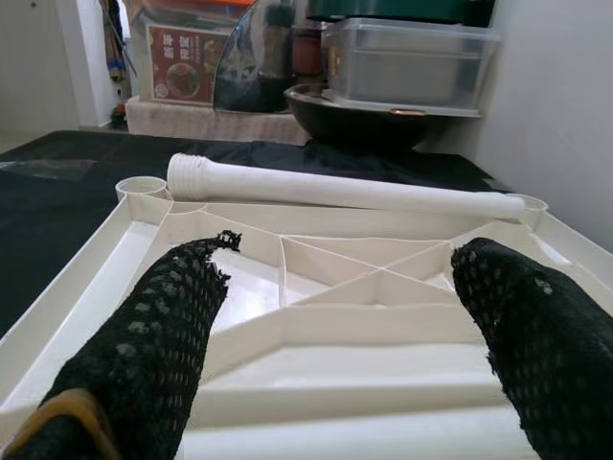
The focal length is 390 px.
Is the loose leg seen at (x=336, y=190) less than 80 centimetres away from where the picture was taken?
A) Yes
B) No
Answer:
A
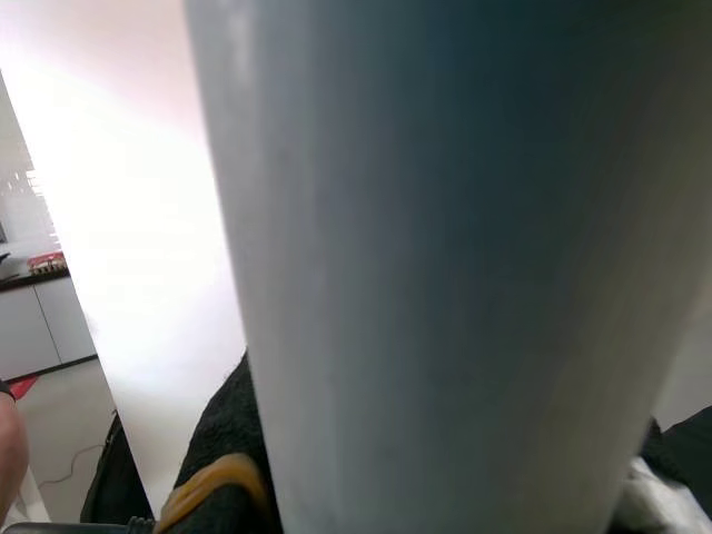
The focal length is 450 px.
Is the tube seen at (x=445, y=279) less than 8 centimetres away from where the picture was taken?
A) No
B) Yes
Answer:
B
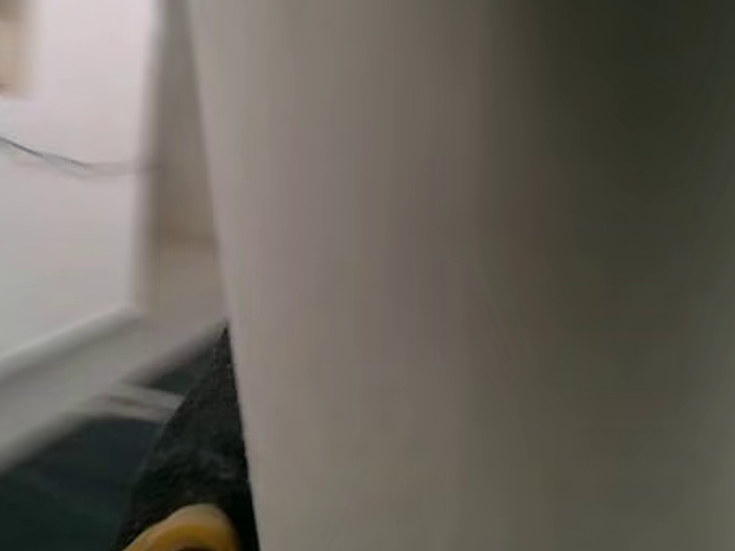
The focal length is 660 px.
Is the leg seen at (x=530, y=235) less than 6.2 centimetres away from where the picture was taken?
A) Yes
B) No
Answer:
A
